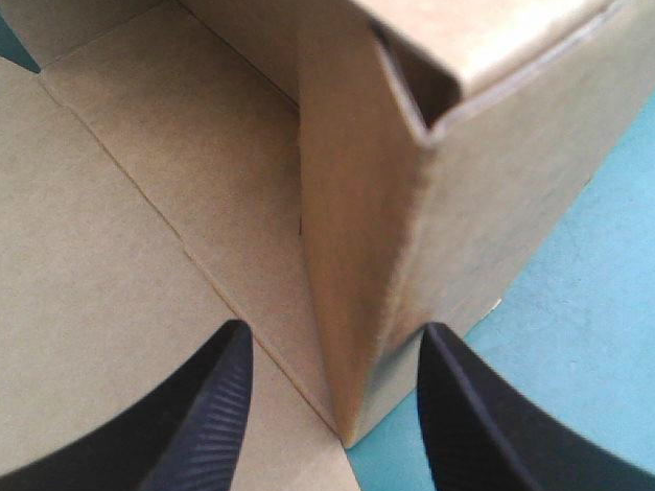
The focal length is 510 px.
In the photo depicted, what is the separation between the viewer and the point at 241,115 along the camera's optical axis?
288mm

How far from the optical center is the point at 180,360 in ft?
0.760

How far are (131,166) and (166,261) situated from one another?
0.205 ft

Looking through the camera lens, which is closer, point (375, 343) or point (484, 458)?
point (484, 458)

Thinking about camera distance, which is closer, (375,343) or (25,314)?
(375,343)

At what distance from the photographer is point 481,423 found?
80 mm

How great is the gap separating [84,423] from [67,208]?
10.9 centimetres

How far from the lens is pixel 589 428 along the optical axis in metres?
0.213

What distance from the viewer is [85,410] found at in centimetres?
22.6

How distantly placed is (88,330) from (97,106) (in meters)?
0.133

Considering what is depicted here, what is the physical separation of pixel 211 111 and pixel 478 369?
23.6 centimetres

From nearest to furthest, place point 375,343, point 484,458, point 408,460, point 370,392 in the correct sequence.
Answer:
1. point 484,458
2. point 375,343
3. point 370,392
4. point 408,460

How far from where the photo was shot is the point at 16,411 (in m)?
0.228

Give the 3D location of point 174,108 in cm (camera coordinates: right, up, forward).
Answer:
(-8.7, 7.8, 29.2)

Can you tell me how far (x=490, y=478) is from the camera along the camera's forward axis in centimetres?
7.4

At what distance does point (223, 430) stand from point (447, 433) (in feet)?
0.136

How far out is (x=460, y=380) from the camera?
92 millimetres

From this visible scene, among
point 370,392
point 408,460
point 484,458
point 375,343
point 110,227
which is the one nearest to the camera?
point 484,458

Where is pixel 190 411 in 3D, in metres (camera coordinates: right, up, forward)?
(-0.021, -0.025, 0.081)

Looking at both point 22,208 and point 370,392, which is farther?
point 22,208

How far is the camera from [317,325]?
236 mm

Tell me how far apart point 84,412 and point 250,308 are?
81 mm

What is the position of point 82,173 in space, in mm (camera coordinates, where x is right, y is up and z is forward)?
(-131, 38, 277)
